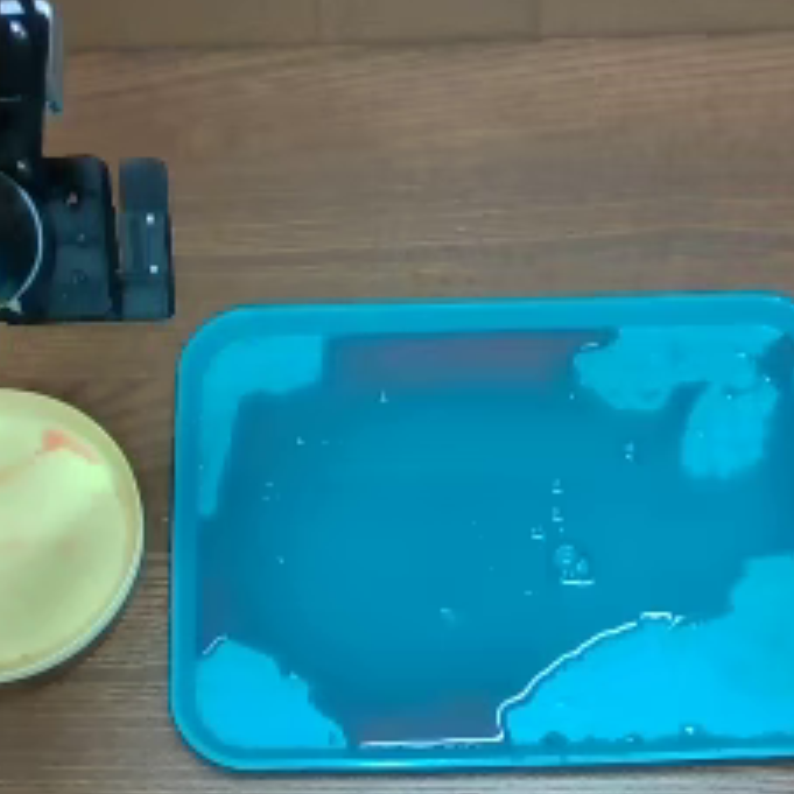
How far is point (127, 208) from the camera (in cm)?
68.2
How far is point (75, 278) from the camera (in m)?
0.668
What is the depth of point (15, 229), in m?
0.616
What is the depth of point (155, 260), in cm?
68.4
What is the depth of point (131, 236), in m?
0.683
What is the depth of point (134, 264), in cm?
68.5
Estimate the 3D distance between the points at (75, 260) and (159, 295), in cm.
3.9
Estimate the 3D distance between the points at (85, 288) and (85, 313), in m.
0.010
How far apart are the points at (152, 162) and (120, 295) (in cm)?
5.9
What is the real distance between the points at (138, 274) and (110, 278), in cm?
2.2
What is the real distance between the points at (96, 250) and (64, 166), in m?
0.036
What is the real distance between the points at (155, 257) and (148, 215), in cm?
1.8
